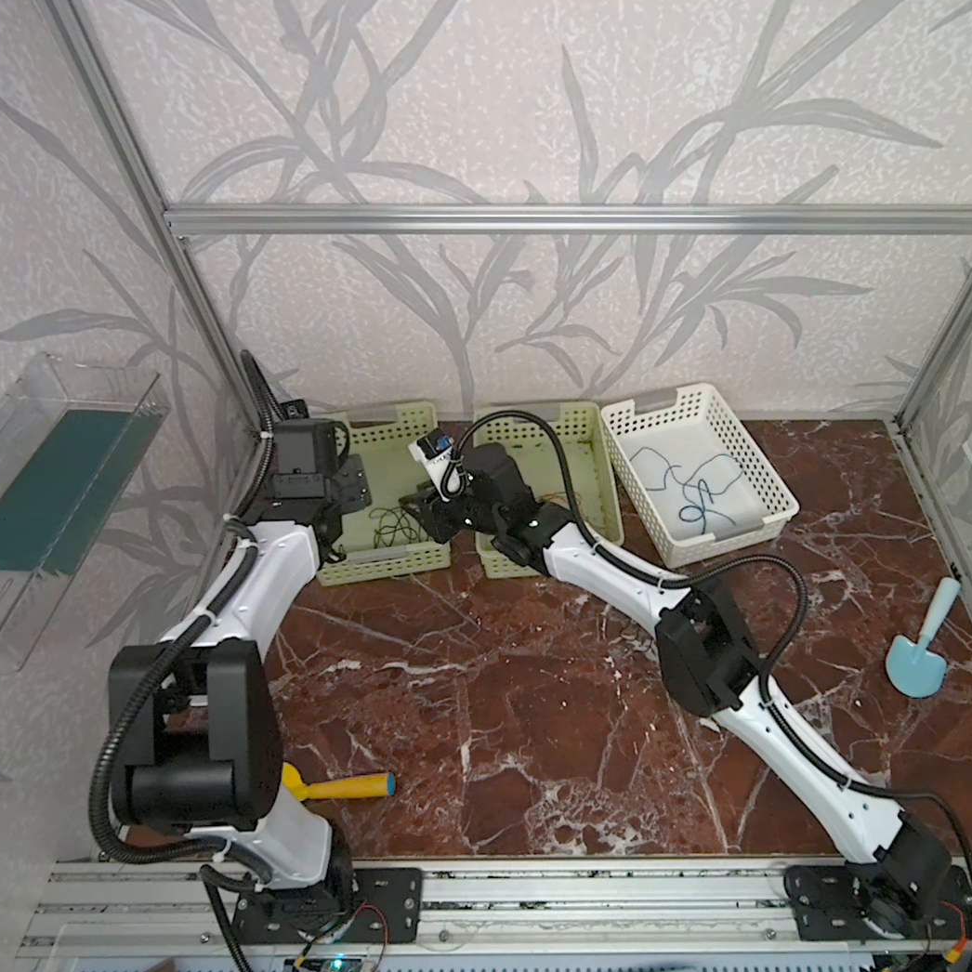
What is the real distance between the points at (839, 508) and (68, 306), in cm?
111.1
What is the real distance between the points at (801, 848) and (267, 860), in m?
0.583
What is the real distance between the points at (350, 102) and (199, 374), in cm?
50.4
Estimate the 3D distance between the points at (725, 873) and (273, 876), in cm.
49.2
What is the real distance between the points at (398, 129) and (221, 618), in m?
0.681
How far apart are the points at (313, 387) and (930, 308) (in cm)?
105.6
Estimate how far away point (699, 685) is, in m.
0.683
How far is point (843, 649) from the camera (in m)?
0.956
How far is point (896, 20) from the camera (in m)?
0.804
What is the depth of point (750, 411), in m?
1.273
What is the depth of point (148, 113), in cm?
86.8
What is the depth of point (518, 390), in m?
1.237
